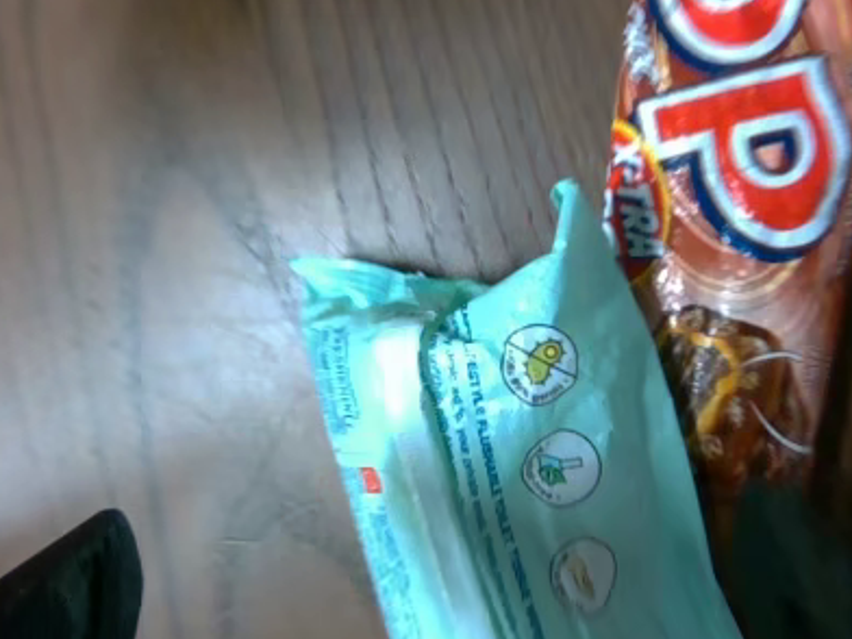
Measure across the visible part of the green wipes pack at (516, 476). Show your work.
Real size ≈ 6.0 cm
Opposite edges: (358, 524), (677, 429)
Apparent size = sqrt((677 - 358)^2 + (524 - 429)^2) = 333 px
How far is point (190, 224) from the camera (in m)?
0.18
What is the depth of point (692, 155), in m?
0.12
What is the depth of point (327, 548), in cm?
17.4
